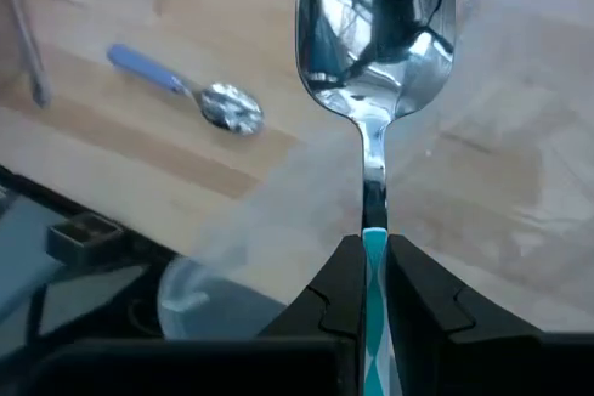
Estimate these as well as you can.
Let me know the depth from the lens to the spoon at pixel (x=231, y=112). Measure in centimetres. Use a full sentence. The distance between the lens and the spoon at pixel (x=231, y=112) is 32.9cm.
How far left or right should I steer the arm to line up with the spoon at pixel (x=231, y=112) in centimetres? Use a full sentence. To be in line with the spoon at pixel (x=231, y=112), the fingertips should slide 10.5cm left.
